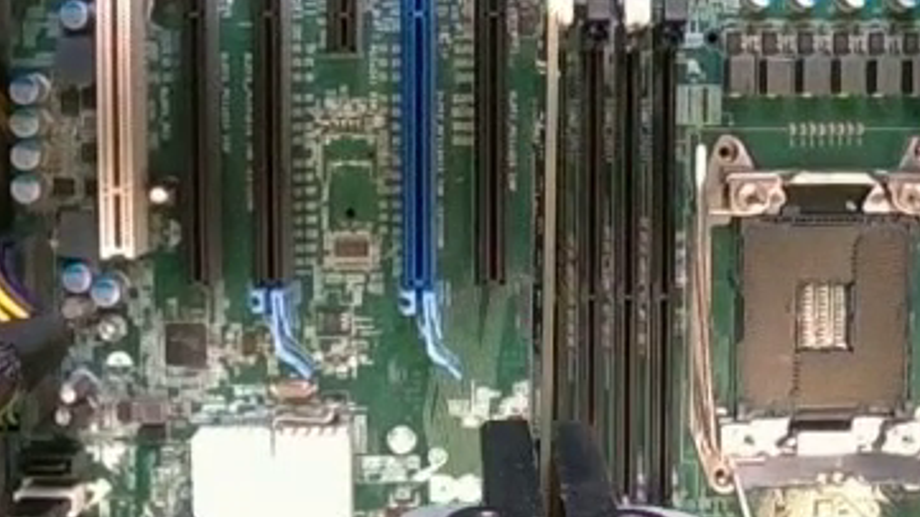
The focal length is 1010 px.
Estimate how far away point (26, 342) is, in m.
0.217
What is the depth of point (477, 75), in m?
0.276
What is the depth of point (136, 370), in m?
0.285
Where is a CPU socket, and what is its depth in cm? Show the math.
Location: (821, 309)
Endpoints: (826, 171), (835, 454)
Span in pixels = sqrt((835 - 826)^2 + (454 - 171)^2) = 283 px
Actual span: about 8.1 cm
Depth = focal length * actual span / span in pixels = 1010 * 8.1 / 283 = 28.9 cm
